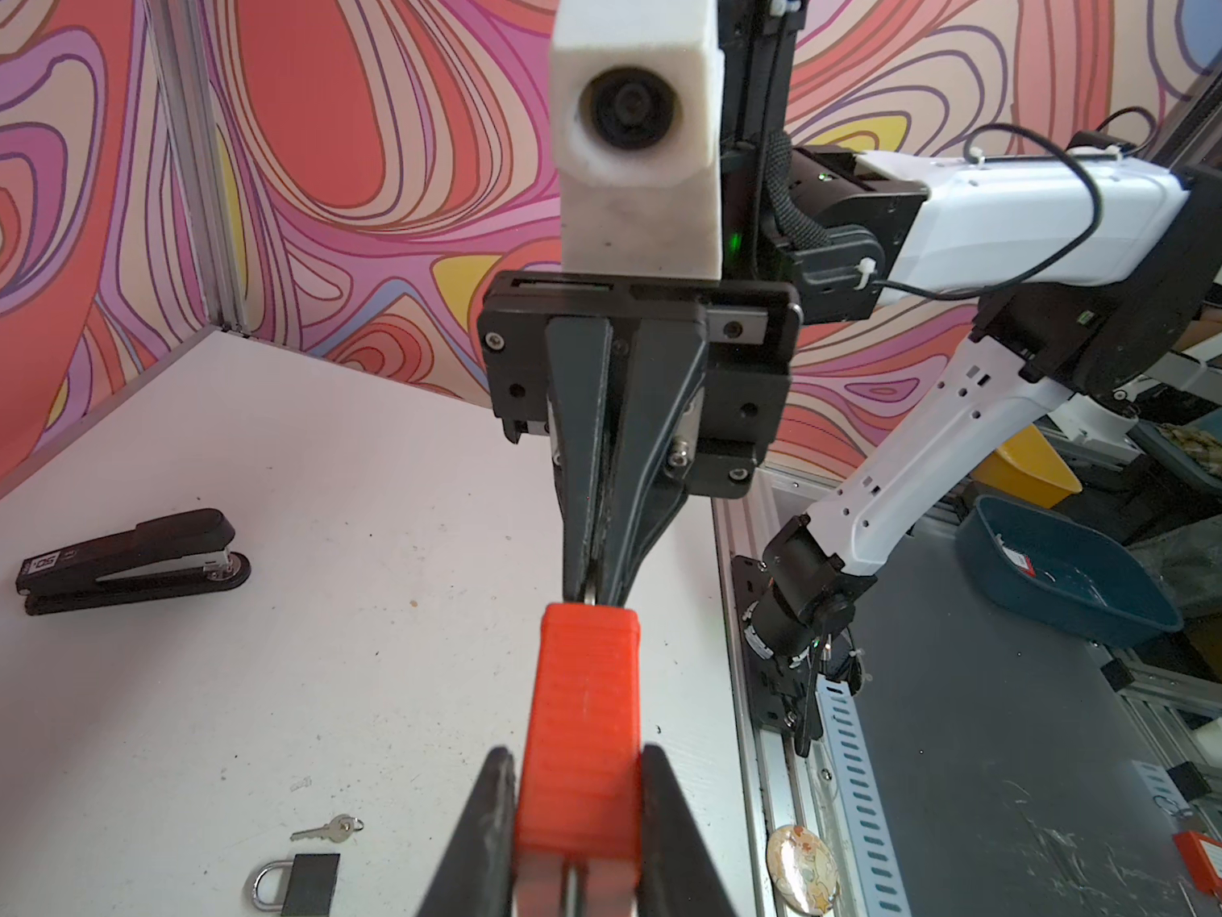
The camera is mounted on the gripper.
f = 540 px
With image rows numbered from the top starting at zero, is the row number of the black stapler smaller than that of the silver key at (340, 828)?
yes

To blur out the silver key at (340, 828) for privacy, which half of the image can stay sharp, right or left?
right

If the silver key at (340, 828) slid sideways at a constant speed, which way, left or right, would get it out of the photo sooner?
left

If the robot must leave behind whichever item appears nearer the top of the photo, which of the silver key at (340, 828) or the black stapler does it take?
the silver key

